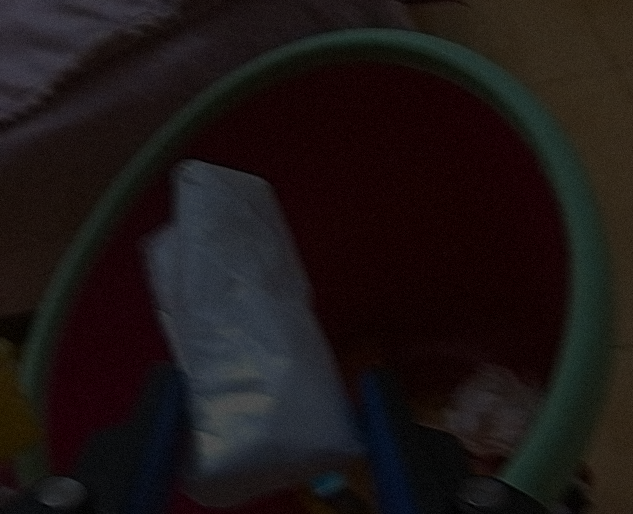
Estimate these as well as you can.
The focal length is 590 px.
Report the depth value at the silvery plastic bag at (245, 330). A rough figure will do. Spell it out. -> Five inches.
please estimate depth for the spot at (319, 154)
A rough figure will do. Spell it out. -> Twelve inches.
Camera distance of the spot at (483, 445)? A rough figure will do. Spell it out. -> Fourteen inches.
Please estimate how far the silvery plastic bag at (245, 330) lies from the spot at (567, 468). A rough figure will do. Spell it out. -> Four inches.
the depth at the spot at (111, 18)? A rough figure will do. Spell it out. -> Twenty-two inches.
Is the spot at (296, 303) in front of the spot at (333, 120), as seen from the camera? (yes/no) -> Yes.
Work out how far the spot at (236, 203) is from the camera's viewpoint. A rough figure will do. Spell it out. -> Six inches.
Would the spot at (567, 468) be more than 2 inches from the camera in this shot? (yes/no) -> Yes.
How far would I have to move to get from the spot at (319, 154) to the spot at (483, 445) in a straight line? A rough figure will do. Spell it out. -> Eight inches.
